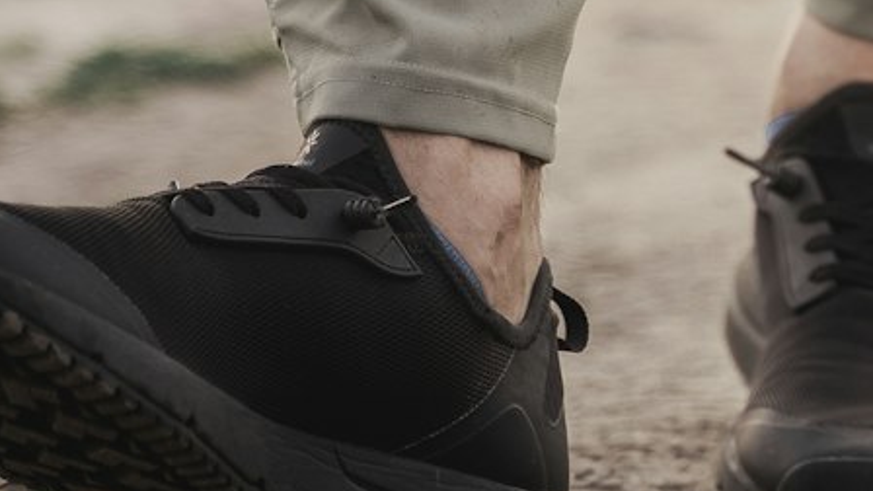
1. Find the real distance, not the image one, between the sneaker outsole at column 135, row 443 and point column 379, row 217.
13 cm.
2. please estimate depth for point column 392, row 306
126 cm.
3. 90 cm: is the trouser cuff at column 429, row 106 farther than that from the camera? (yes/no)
Yes.
